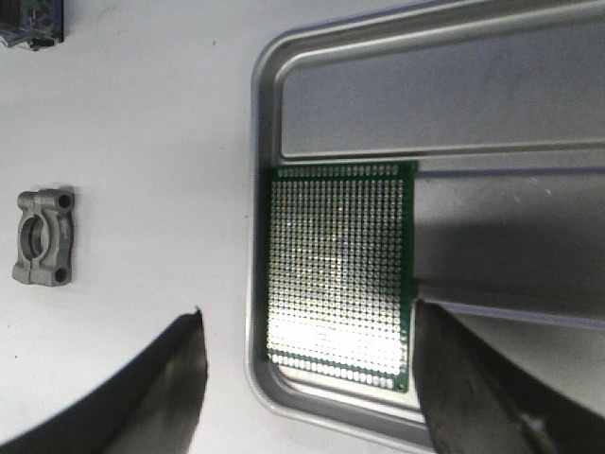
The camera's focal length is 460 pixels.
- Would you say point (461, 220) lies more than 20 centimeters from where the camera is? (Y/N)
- N
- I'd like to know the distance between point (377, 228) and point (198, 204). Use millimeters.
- approx. 88 millimeters
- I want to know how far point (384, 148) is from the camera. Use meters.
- approx. 0.165 meters
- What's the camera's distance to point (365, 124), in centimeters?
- approx. 16.9 centimeters
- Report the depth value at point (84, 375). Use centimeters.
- approx. 25.4 centimeters
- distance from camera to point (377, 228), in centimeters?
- approx. 16.6 centimeters
